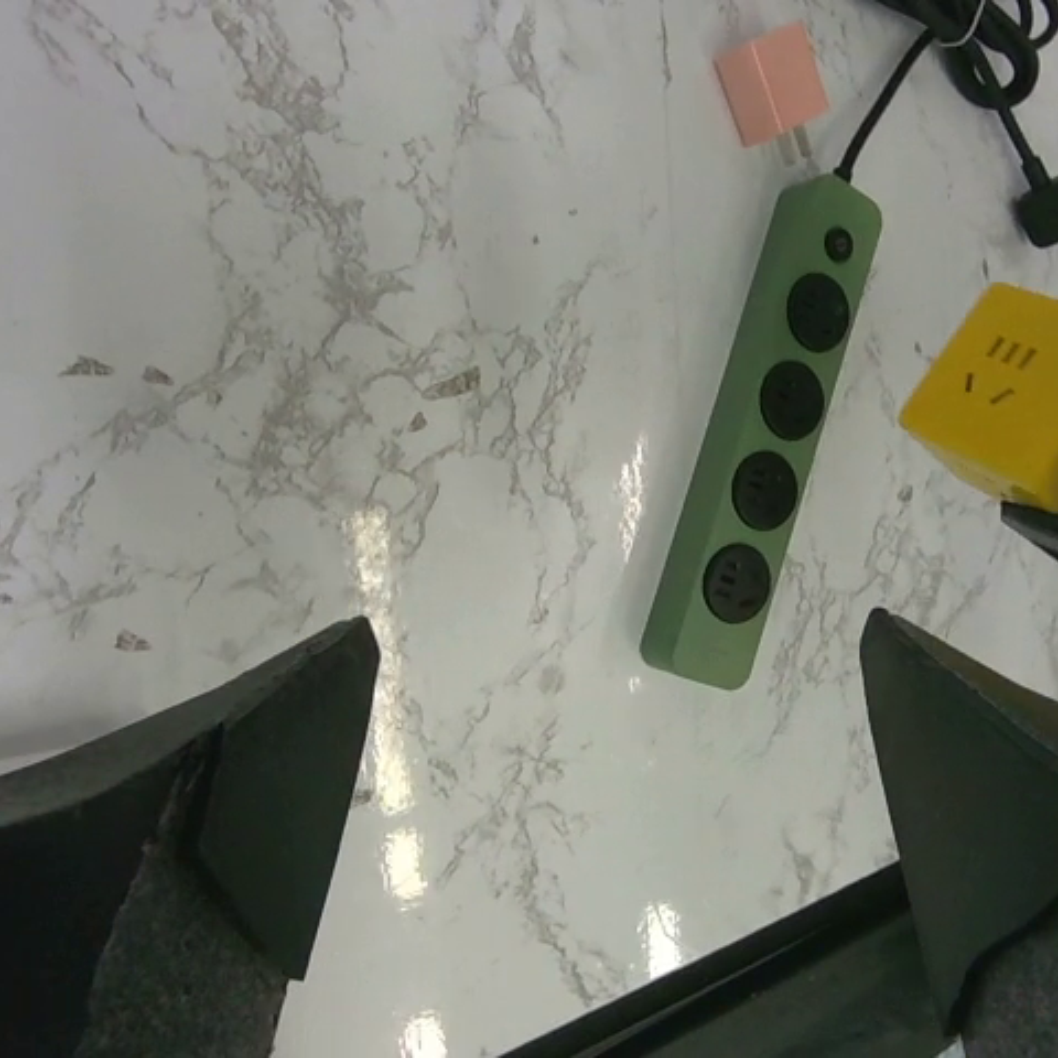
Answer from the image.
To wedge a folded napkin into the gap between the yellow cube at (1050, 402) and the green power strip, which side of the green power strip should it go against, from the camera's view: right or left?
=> right
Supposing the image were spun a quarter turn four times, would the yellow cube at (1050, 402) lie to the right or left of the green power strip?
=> right
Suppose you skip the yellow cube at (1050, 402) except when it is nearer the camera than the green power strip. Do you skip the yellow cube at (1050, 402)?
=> no
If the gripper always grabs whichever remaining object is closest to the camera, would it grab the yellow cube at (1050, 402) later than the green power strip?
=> no
